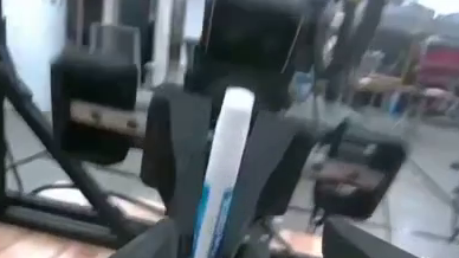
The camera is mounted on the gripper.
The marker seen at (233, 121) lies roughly 3 cm from the fingertips.
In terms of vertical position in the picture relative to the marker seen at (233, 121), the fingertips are further down.
